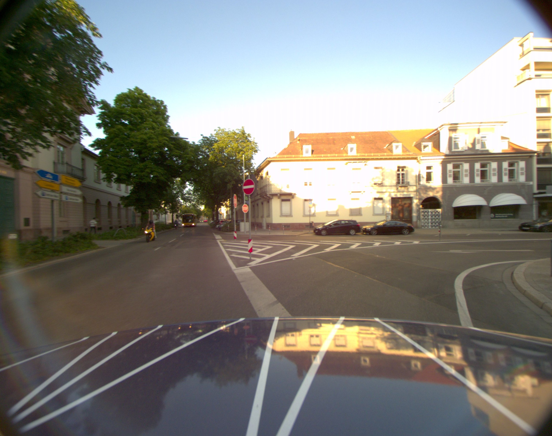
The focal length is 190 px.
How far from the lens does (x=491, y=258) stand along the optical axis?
8014mm

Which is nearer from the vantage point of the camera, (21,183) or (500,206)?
(21,183)

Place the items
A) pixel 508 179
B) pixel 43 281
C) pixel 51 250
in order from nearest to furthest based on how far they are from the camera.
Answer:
1. pixel 43 281
2. pixel 51 250
3. pixel 508 179

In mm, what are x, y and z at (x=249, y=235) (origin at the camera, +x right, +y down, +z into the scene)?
(-2782, 1561, 19829)

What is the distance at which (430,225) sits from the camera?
73.8 feet

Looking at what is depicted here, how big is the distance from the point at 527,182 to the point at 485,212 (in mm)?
5588

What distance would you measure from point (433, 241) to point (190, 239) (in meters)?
18.6

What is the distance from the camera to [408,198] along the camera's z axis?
22.6 m

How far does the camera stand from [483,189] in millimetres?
21962

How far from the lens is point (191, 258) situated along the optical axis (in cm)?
846

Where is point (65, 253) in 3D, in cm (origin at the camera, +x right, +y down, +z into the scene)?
(-1050, 162, 963)

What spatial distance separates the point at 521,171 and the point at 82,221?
1885 inches

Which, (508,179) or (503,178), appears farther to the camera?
(508,179)

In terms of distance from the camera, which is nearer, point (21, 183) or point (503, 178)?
point (21, 183)

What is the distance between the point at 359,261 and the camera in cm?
752

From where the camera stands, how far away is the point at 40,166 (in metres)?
15.2

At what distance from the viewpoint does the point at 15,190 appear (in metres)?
13.9

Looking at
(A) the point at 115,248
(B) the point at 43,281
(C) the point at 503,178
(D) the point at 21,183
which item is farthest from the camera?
(C) the point at 503,178

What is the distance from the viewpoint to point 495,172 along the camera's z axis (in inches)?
858

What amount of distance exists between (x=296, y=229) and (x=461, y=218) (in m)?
20.1

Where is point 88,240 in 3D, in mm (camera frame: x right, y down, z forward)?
(-11470, 1236, 11790)

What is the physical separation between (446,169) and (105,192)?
42489 mm

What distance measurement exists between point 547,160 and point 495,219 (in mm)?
8810
